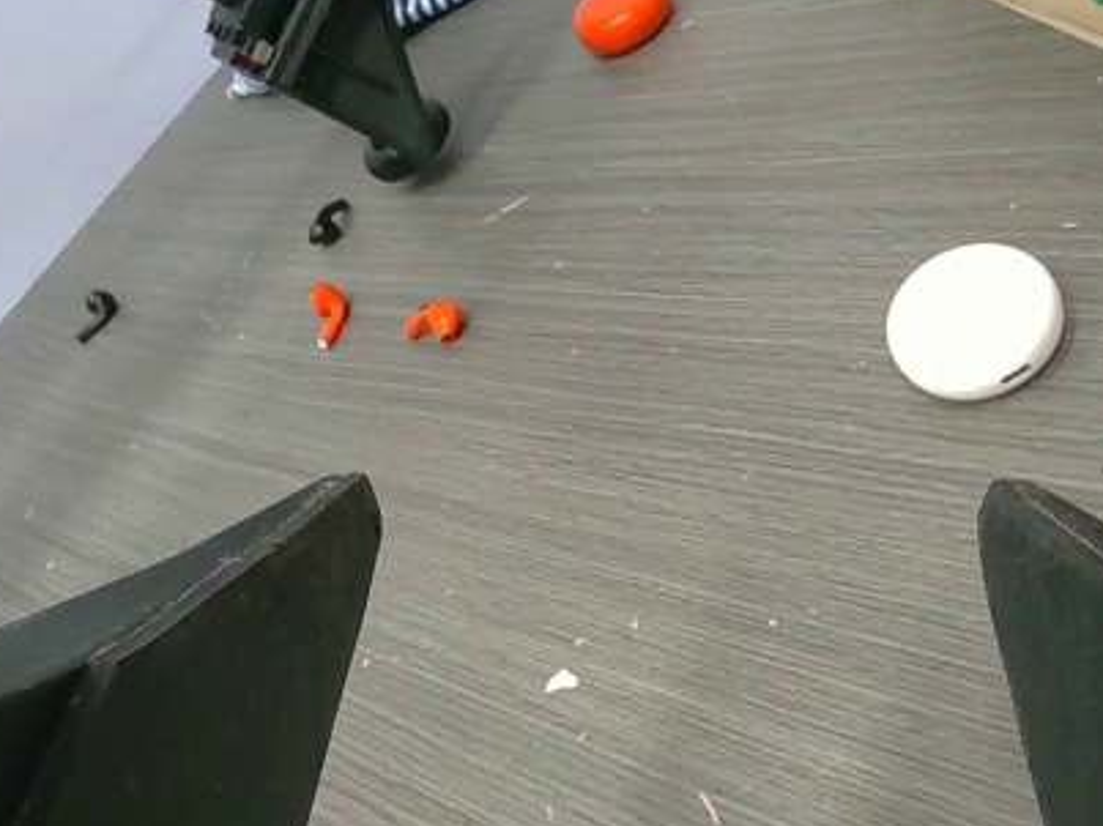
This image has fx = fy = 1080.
[request] Depth estimate for the orange earbud @ (329, 299), please. Use a full sentence.
[reply] The camera sees the orange earbud @ (329, 299) at a depth of 49.3 centimetres.
[request] Is the width of the white puck @ (972, 321) above 2.3 centimetres?
[reply] yes
[request] How far back from the lens is the white puck @ (972, 321)? Use a full sentence.
[reply] The range from the camera to the white puck @ (972, 321) is 30.0 centimetres.
